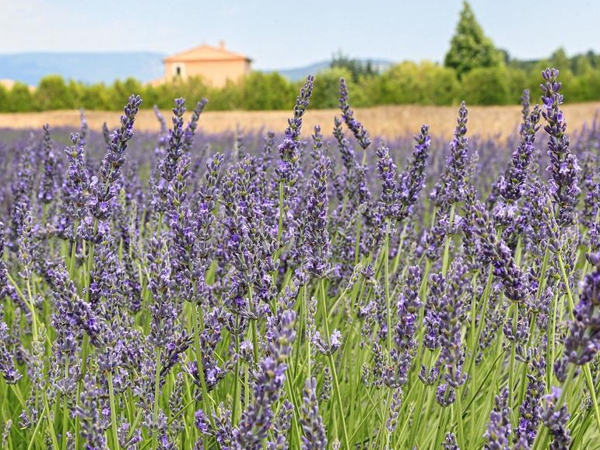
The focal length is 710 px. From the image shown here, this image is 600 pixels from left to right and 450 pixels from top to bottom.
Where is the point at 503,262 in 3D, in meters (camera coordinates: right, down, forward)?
(0.41, 0.08, 1.49)

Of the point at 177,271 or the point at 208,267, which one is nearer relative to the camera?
the point at 177,271

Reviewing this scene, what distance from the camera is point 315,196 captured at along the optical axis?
2.06 meters

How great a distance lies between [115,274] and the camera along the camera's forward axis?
5.85ft

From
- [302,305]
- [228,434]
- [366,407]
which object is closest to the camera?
[228,434]

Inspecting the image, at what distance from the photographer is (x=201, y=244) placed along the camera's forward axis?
84.0 inches

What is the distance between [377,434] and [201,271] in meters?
0.69

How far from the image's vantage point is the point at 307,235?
2.14 m

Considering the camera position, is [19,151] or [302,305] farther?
[19,151]

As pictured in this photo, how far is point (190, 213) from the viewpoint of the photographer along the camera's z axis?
2.12 m

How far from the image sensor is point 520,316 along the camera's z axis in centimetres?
217

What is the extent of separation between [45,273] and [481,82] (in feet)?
79.8

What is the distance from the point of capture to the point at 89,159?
182 inches

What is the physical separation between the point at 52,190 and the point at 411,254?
1533 mm

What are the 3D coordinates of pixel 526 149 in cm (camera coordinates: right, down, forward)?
(60, -20, 197)

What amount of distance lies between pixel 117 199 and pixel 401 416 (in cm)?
114

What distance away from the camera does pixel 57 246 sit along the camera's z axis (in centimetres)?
340

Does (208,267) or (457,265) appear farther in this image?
(208,267)

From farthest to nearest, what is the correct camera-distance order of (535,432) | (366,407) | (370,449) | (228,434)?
(366,407), (370,449), (228,434), (535,432)

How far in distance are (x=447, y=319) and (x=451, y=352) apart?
0.06 metres

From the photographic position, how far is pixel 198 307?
7.76 ft

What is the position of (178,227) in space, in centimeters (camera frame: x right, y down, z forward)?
(-33, 1, 191)

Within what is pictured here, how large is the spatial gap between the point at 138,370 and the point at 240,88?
27.7 metres
